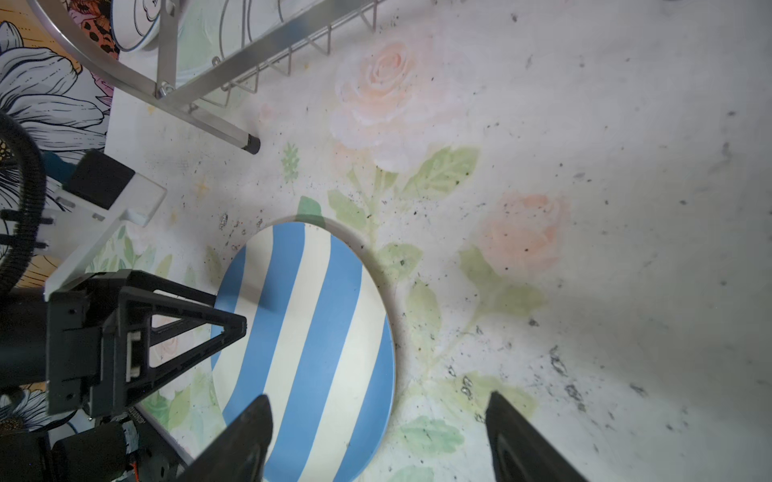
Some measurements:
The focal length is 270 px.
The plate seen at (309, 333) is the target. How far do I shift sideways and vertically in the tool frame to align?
5.9 cm left; 6.8 cm down.

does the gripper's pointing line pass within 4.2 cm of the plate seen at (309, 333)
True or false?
False.

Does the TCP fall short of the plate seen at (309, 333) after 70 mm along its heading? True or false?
True.

